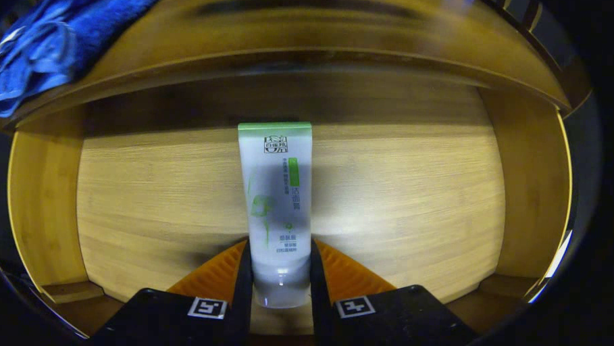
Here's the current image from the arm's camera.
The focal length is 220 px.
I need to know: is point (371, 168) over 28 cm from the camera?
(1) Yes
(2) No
2
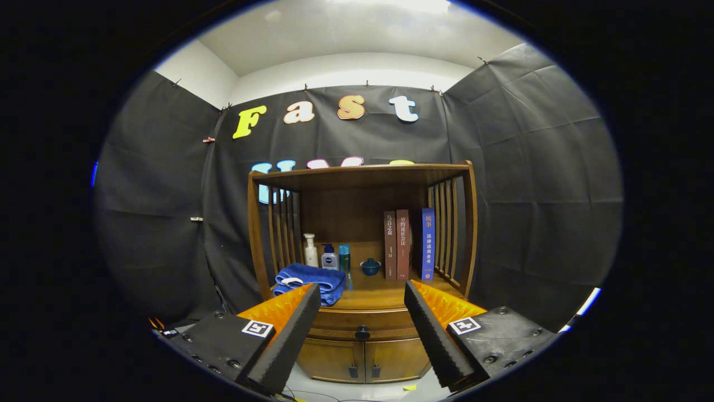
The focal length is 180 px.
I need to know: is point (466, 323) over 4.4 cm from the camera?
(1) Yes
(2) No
1
